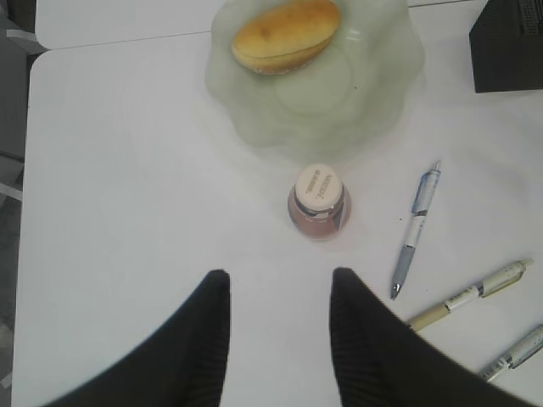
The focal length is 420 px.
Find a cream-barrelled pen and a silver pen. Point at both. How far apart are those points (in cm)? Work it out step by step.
Cream-barrelled pen: at (510, 275), depth ~ 40.2 cm
Silver pen: at (430, 178), depth ~ 42.6 cm
Gap in the image plane ~ 11.4 cm
Depth gap = 42.6 - 40.2 = 2.4 cm
Distance = sqrt(gap in the image plane**2 + depth gap**2) = sqrt(11.4**2 + 2.4**2) = 11.6 cm
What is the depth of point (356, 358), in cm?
9.0
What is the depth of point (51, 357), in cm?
45.2
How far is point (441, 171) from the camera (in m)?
0.43
